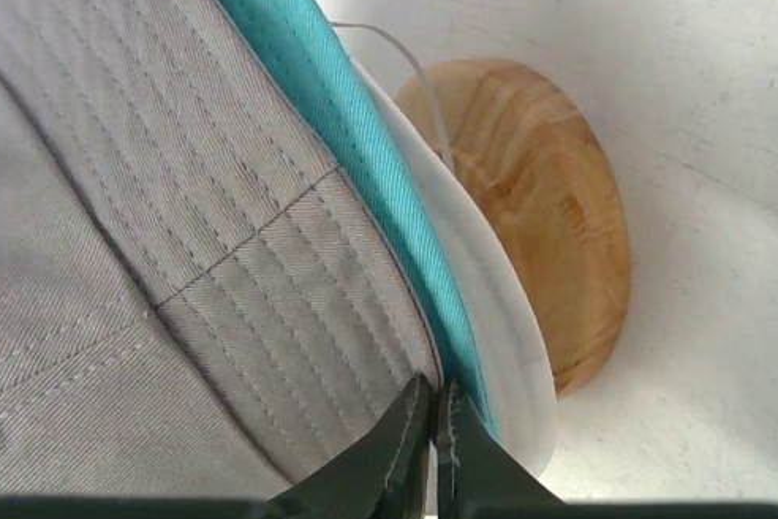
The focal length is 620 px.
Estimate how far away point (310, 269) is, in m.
0.154
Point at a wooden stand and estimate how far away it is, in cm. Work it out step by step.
Position in the image: (532, 163)
Endpoints: (481, 59), (614, 346)
Size in pixels = sqrt((614 - 481)^2 + (346 - 59)^2) = 316 px
Physical size ≈ 12.0 cm
Distance = focal length * physical size / size in pixels = 620 * 12.0 / 316 = 23.5 cm
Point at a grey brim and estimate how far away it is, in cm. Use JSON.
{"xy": [187, 287], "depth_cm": 16.2}
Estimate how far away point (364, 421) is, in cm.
16.2
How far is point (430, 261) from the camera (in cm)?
14.4
